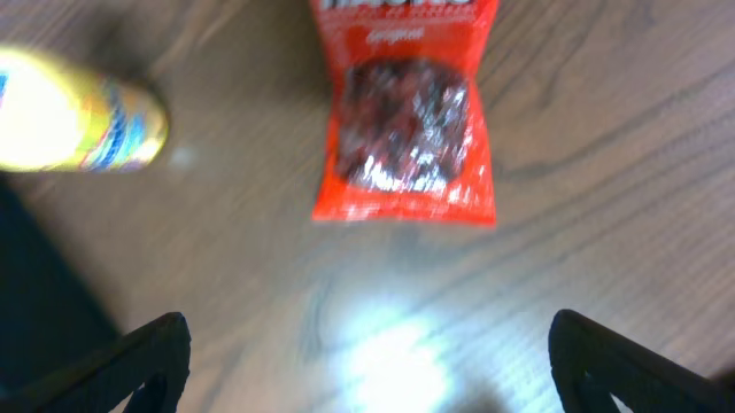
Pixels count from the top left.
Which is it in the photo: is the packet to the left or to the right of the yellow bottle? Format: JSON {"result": "right"}
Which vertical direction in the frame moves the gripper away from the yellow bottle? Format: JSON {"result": "down"}
